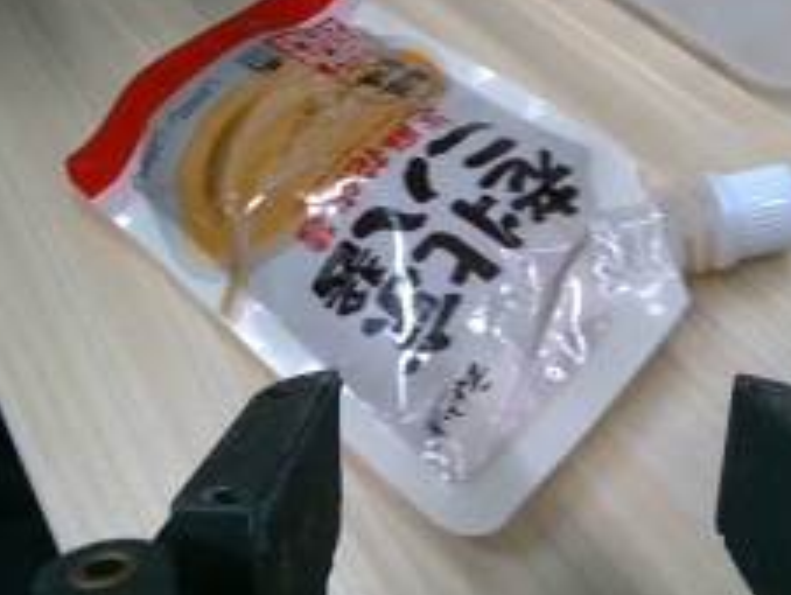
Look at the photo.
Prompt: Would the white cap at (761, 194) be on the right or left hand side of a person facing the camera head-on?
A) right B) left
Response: B

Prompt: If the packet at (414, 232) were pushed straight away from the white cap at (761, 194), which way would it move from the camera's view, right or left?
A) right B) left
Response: B

